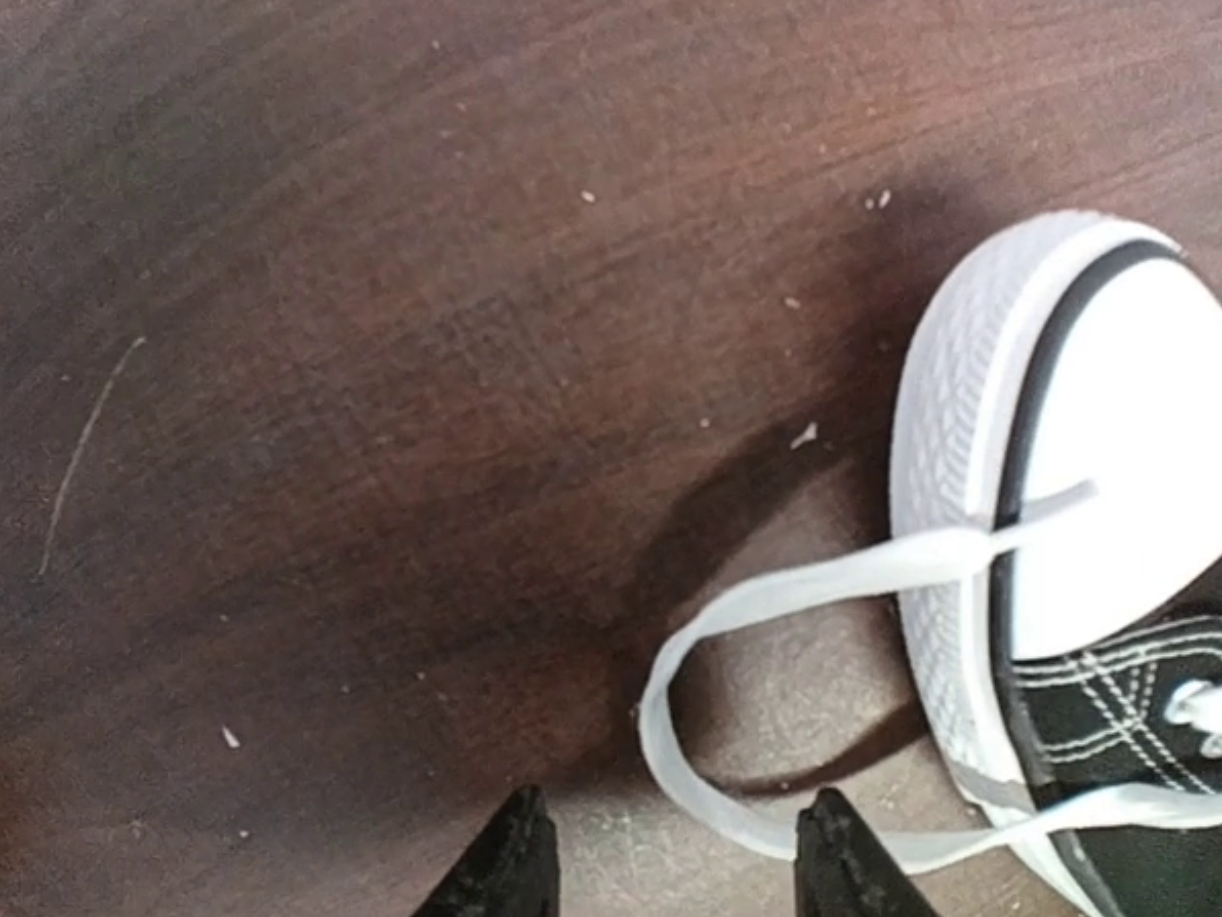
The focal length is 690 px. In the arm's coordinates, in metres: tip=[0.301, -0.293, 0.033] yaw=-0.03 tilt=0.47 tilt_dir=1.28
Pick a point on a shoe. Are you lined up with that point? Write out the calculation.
Shoe: pixel (1091, 561)
Where the gripper would land: (663, 775)
Offset right in the image ≈ 0.056 m
Offset up in the image ≈ 0.040 m
Image right, in the arm's axes = (cos(yaw), sin(yaw)) = (cos(-0.03), sin(-0.03)) = (1.000, -0.030)
Image up, in the arm's axes = (-sin(yaw), cos(yaw)) = (0.030, 1.000)
Move = offset right × image right + offset up × image up = 0.056 × (1.000, -0.030) + 0.040 × (0.030, 1.000) = (0.057, 0.038) m
Target = tip + move = (0.301, -0.293) + (0.057, 0.038) = (0.358, -0.255) m
Length of the move = √(0.057² + 0.038²) = 0.069 m
Lined up (within 0.02 m)? 0.069 ≥ 0.02, so no
